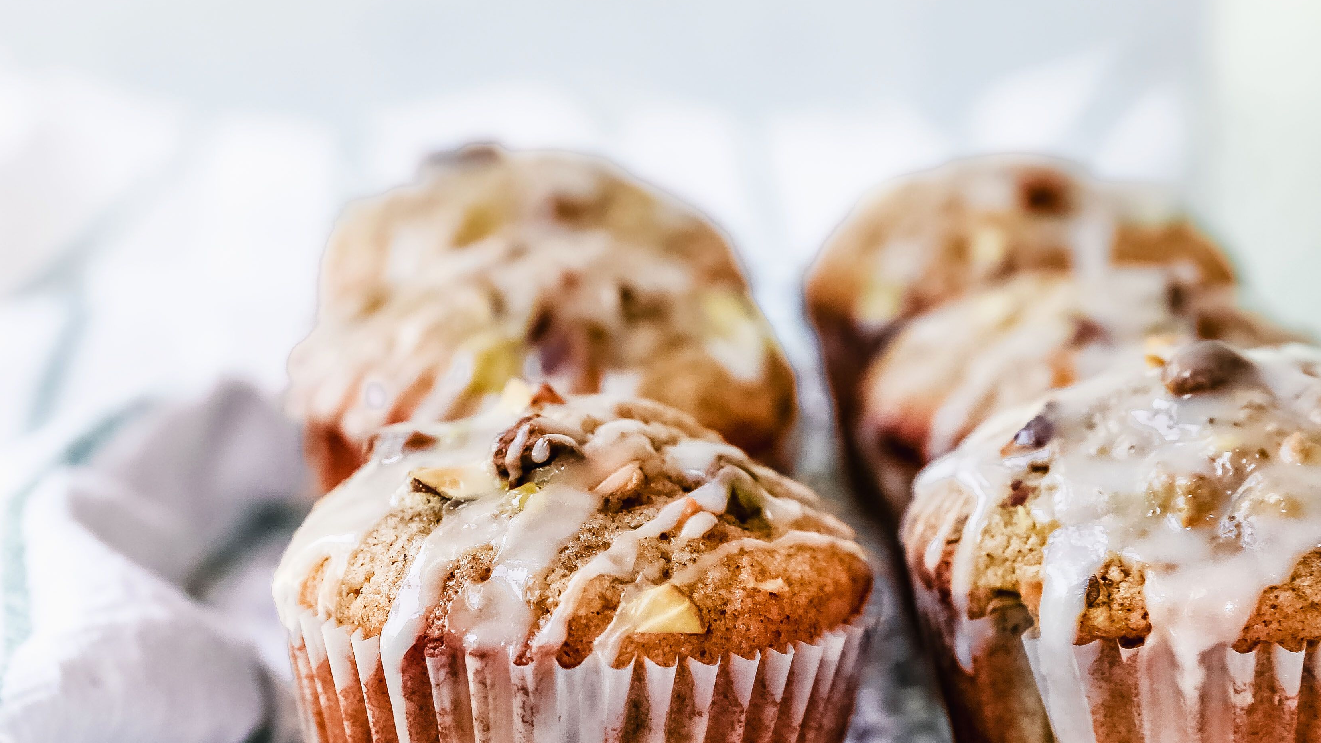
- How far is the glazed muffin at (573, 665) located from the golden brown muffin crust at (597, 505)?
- 0.021 m
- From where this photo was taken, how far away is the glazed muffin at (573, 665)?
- 0.337 m
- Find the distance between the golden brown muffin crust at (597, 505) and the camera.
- 0.346 m
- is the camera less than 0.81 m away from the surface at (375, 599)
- Yes
